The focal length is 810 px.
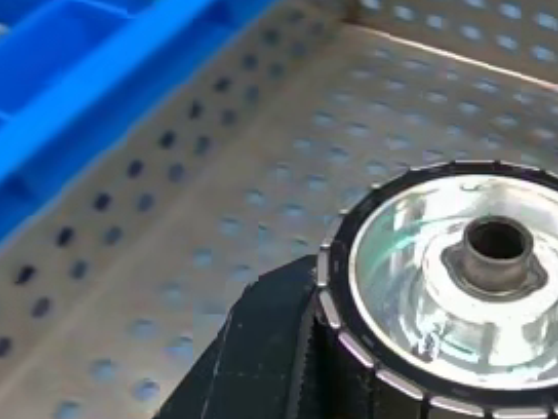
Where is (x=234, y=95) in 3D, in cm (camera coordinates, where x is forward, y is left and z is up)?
(29.4, 1.5, 4.1)

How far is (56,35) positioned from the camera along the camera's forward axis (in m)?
0.31

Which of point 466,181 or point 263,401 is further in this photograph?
point 466,181

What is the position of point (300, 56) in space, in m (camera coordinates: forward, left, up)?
(0.326, -0.009, 0.061)

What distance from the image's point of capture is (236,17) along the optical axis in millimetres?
289

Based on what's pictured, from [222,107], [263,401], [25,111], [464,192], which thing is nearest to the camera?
[263,401]

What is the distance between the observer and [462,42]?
0.33 m

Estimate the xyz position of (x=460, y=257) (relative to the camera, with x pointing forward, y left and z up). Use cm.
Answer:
(8.3, -1.9, -0.5)

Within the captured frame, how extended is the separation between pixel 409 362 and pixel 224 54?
0.22 meters

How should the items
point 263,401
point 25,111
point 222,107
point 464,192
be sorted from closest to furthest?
point 263,401 → point 464,192 → point 25,111 → point 222,107

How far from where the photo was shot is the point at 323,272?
8.4 centimetres

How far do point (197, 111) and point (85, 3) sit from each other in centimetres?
6.6

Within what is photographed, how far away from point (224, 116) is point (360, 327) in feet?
0.72

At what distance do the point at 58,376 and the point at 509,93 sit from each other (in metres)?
0.20

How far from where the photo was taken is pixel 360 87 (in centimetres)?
32.7

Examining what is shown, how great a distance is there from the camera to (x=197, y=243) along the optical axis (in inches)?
10.90

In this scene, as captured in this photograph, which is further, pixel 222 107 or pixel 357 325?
pixel 222 107

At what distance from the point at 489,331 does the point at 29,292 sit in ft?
0.60

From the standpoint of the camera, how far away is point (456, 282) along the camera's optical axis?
81 millimetres

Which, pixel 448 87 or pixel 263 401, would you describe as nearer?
pixel 263 401

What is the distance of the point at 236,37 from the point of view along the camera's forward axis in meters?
0.28

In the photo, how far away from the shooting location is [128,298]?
26.4 cm
